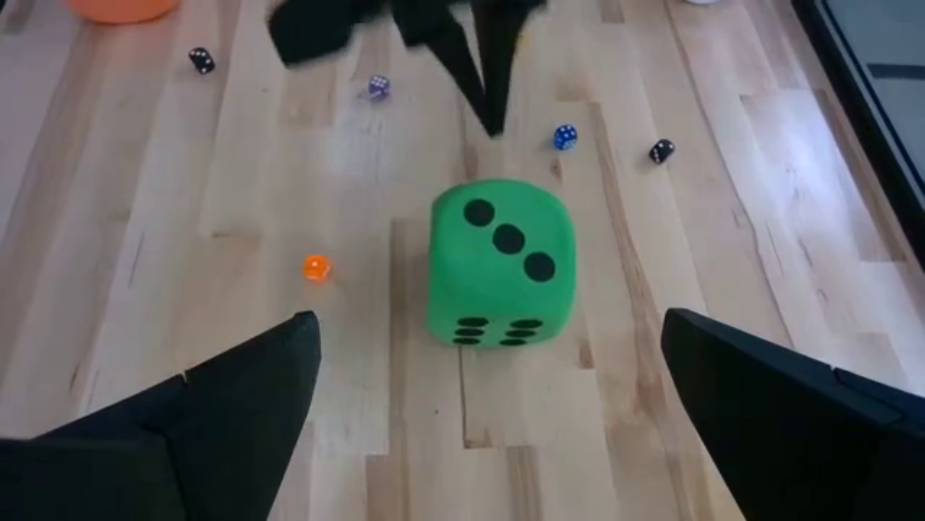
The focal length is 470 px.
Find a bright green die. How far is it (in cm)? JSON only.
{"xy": [502, 236], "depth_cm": 24.8}
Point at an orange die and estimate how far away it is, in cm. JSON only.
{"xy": [315, 267], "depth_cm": 30.3}
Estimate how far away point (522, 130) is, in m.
0.38
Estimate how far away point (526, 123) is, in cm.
38.1
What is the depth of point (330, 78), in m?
0.38
